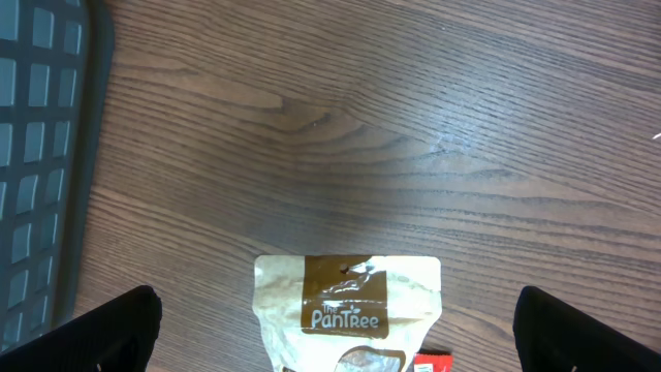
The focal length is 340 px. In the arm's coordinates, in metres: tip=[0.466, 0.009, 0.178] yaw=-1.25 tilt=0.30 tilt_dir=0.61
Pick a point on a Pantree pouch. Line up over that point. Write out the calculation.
Pantree pouch: at (347, 308)
Where the gripper would land: (350, 191)
Offset right in the image ≈ 0.000 m
Offset up in the image ≈ -0.093 m
Image right, in the arm's axes = (cos(yaw), sin(yaw)) = (cos(-1.25), sin(-1.25)) = (0.315, -0.949)
Image up, in the arm's axes = (-sin(yaw), cos(yaw)) = (0.949, 0.315)
Move = offset right × image right + offset up × image up = 0.000 × (0.315, -0.949) + (-0.093) × (0.949, 0.315) = (-0.088, -0.029) m
New position = tip + move = (0.466, 0.009) + (-0.088, -0.029) = (0.378, -0.020) m
Distance to move = √((-0.088)² + (-0.029)²) = 0.093 m
Lined up before moving (within 0.02 m)? 0.093 ≥ 0.02, so no
